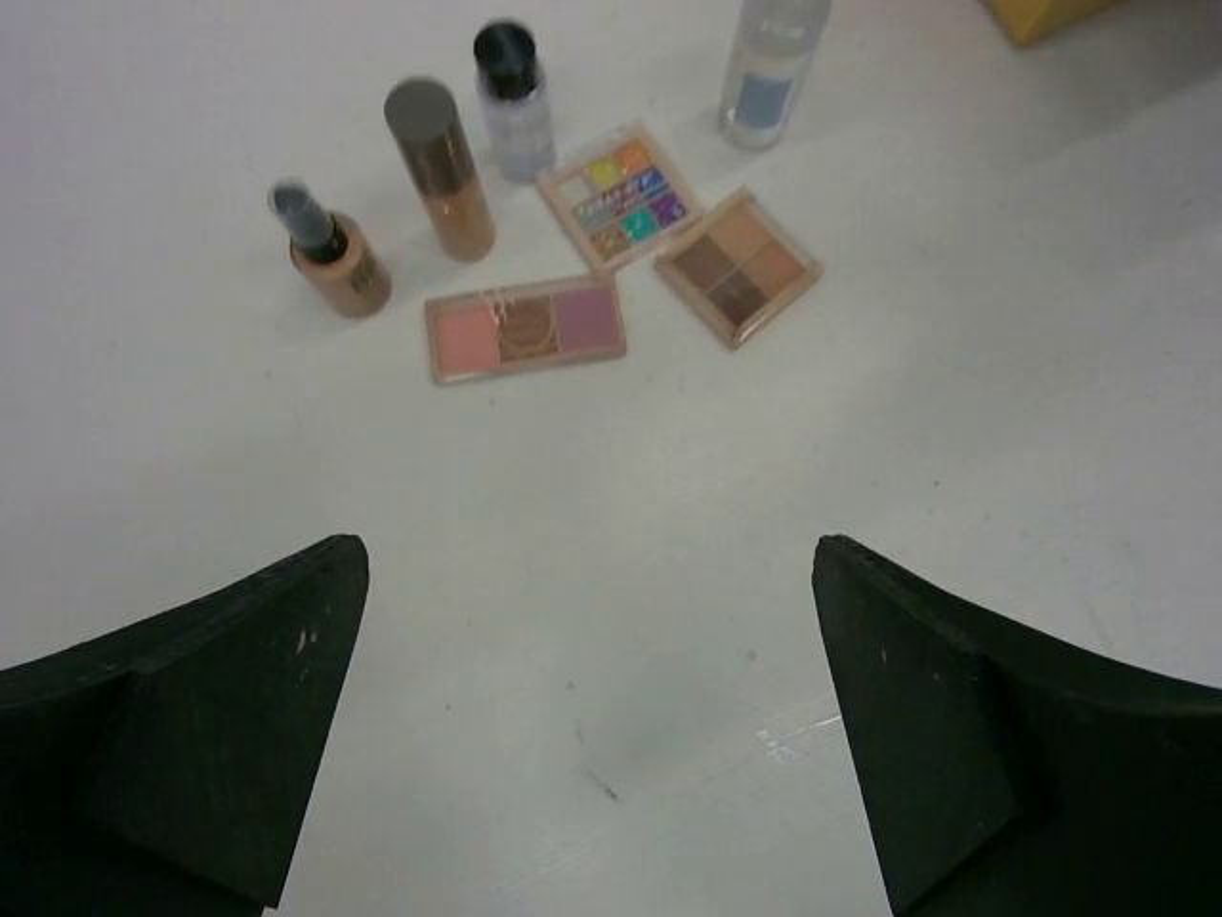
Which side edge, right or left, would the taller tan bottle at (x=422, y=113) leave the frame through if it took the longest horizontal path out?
Right.

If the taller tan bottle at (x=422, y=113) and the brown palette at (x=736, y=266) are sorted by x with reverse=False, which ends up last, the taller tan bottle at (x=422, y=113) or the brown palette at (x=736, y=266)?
The brown palette.

